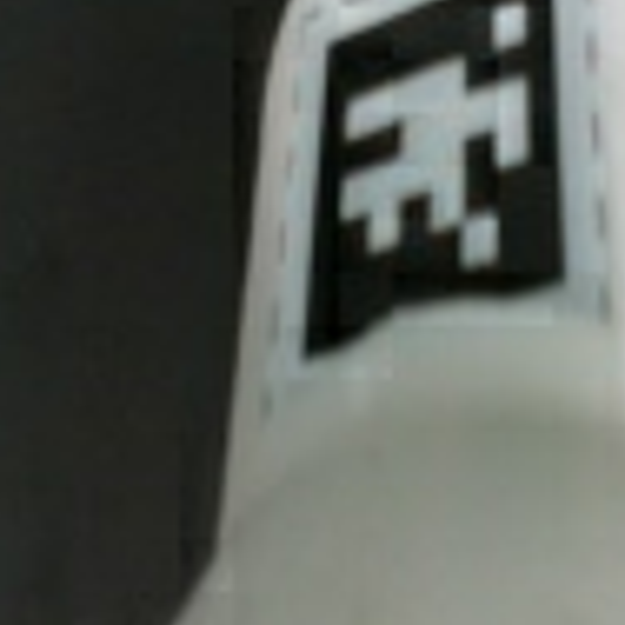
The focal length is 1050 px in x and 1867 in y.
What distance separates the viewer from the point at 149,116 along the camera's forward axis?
0.492 feet

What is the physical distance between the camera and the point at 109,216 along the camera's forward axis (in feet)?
0.500

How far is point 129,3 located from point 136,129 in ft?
0.033

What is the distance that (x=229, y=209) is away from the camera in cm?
15.4

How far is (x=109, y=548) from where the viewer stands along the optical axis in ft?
0.538

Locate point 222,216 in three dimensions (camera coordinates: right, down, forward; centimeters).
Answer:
(-1.3, -0.8, 15.4)

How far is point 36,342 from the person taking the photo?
15.6 cm

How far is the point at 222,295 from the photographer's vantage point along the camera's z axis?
0.513ft

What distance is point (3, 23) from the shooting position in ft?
0.478

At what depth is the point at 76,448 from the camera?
160 millimetres

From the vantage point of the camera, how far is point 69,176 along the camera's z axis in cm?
15.1

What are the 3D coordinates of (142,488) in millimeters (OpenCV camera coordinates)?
(-25, 15, 162)

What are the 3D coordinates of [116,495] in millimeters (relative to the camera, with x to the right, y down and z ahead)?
(-29, 15, 162)
